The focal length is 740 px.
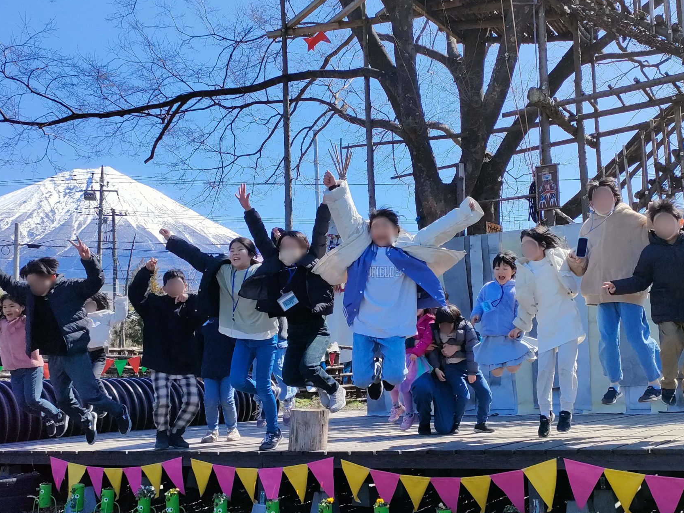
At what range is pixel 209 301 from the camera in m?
6.81

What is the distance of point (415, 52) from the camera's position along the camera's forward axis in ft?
47.1

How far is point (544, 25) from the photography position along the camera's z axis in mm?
14336

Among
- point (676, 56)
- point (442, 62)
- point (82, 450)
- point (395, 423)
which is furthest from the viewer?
point (442, 62)

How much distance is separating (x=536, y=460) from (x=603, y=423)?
2.22 m

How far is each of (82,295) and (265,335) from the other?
1.76 m

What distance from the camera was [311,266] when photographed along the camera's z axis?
20.5 ft

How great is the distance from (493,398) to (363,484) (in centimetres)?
382

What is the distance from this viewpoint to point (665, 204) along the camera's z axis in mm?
5945

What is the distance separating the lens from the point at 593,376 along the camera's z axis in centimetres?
897

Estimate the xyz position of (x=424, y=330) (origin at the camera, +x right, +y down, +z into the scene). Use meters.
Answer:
(0.81, 0.73, 7.16)

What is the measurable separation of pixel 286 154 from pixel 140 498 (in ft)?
31.8

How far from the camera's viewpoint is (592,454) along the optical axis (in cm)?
487

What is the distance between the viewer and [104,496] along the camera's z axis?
7.20 meters

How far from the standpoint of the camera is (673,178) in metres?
15.5

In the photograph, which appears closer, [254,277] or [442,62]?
[254,277]

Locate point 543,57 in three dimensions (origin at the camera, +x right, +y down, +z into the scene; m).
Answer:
(3.89, -3.83, 14.21)

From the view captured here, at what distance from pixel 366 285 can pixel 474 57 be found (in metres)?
12.8

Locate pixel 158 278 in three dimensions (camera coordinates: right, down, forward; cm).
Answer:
(-1461, 179, 6010)

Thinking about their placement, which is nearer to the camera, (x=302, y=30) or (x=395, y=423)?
(x=395, y=423)

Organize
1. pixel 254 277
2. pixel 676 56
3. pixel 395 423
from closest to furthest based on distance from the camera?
pixel 254 277 < pixel 395 423 < pixel 676 56

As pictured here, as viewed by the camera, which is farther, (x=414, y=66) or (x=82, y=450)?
(x=414, y=66)

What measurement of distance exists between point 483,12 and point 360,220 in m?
11.7
